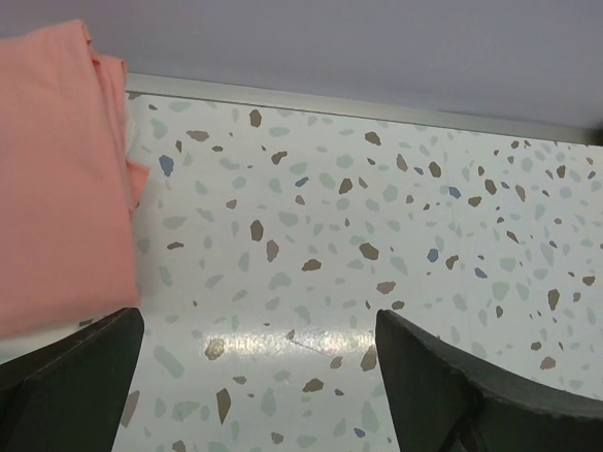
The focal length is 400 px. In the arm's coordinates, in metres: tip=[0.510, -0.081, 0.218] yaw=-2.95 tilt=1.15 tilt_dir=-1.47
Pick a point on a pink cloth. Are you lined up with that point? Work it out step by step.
Pink cloth: at (42, 188)
Where the gripper would land if lowered straight down: (217, 350)
Gap right in the picture: about -0.133 m
Gap up in the picture: about 0.107 m
Picture right, in the arm's axes = (cos(yaw), sin(yaw)) = (cos(-2.95), sin(-2.95)) = (-0.982, -0.190)
Picture up, in the arm's axes = (-sin(yaw), cos(yaw)) = (0.190, -0.982)
Move = gap right * picture right + gap up * picture up = -0.133 * (-0.982, -0.190) + 0.107 * (0.190, -0.982) = (0.151, -0.080) m
Goal = tip + move = (0.510, -0.081) + (0.151, -0.080) = (0.661, -0.161) m
Length of the move = sqrt(0.151^2 + (-0.080)^2) = 0.171 m
Lined up (within 0.02 m)? 0.171 >= 0.02, so no
